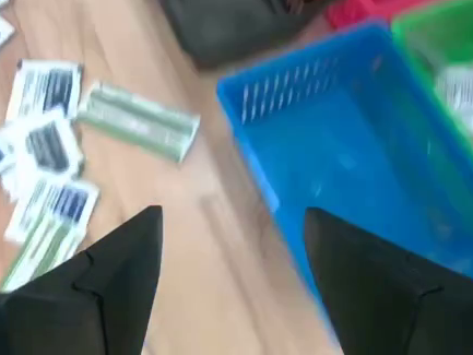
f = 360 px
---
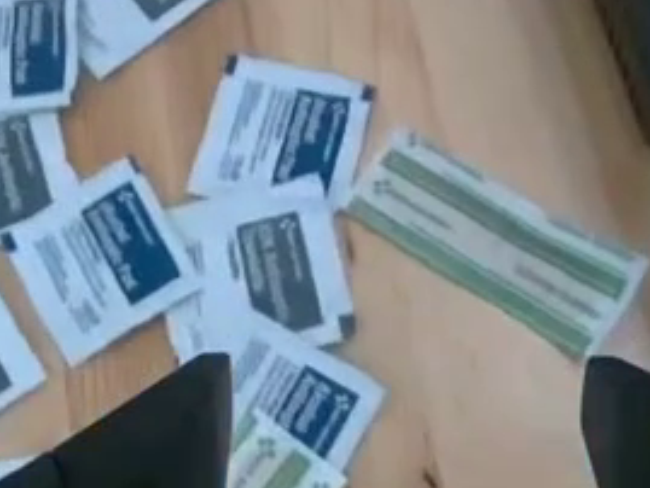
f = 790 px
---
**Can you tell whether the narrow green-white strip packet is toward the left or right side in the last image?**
Right

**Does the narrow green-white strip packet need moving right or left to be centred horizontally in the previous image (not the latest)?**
Right

